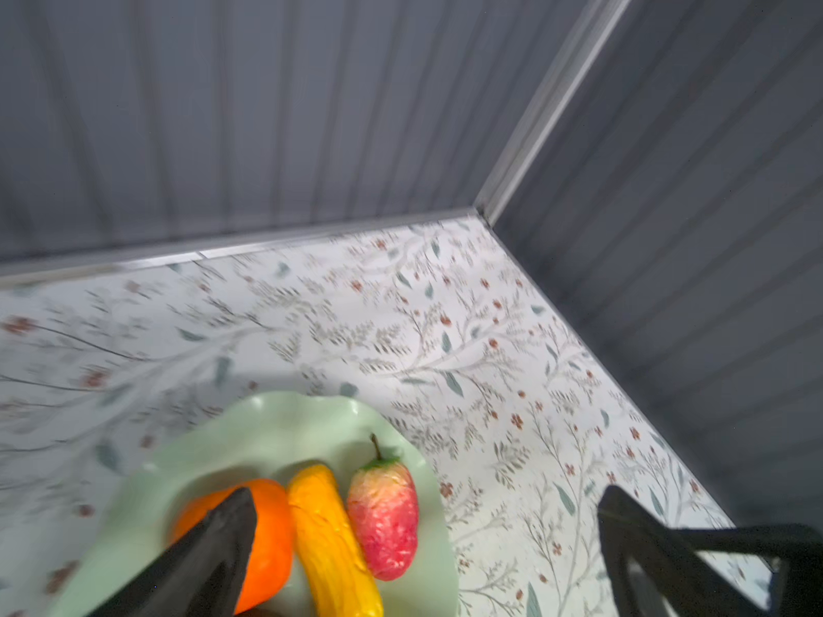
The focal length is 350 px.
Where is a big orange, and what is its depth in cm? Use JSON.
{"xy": [268, 566], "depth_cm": 21.3}
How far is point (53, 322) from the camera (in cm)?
29.5
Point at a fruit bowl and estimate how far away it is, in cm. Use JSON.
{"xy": [279, 431], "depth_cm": 27.3}
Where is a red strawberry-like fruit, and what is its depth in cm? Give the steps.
Position in the image: (381, 502)
Opposite edges: (348, 516), (417, 498)
Size in the image = √((417 - 348)² + (516 - 498)²) = 71 px
Actual size ≈ 4.9 cm
Depth = focal length · actual size / size in the image = 350 · 4.9 / 71 = 24.2 cm
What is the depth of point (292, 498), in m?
0.254
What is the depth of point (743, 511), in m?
0.508
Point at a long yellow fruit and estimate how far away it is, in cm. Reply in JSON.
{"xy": [340, 579], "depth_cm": 23.5}
